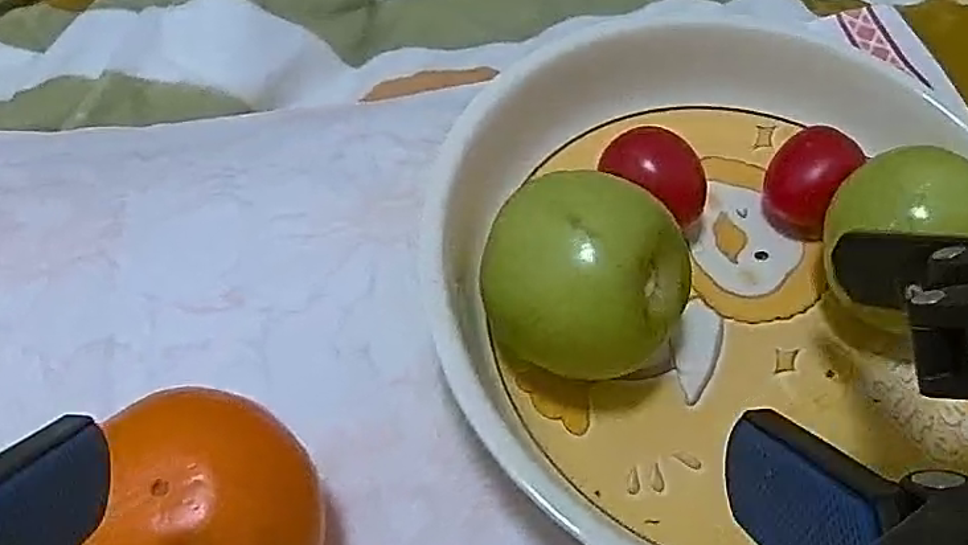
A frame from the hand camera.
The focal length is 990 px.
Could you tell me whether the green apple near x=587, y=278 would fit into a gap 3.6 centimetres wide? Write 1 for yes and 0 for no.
0

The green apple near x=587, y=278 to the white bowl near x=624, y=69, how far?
10.1 centimetres

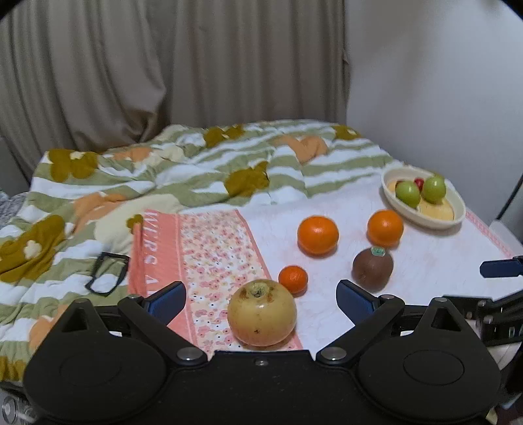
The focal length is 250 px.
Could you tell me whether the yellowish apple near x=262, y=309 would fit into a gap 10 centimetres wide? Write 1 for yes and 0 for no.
1

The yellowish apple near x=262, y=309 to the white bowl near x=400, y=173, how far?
45.3 centimetres

